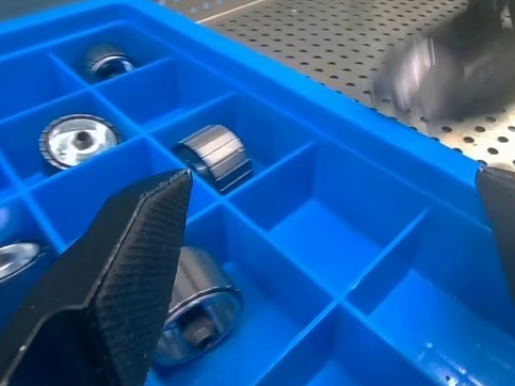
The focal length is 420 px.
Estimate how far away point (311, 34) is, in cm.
36.6
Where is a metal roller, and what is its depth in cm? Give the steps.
Location: (206, 304)
Edges: (191, 358), (215, 262)
Apparent size = sqrt((215 - 191)^2 + (358 - 262)^2) = 99 px
Actual size: about 3.3 cm
Distance = focal length * actual size / apparent size = 420 * 3.3 / 99 = 14.0 cm
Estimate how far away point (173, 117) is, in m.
0.254
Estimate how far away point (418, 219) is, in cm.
15.7
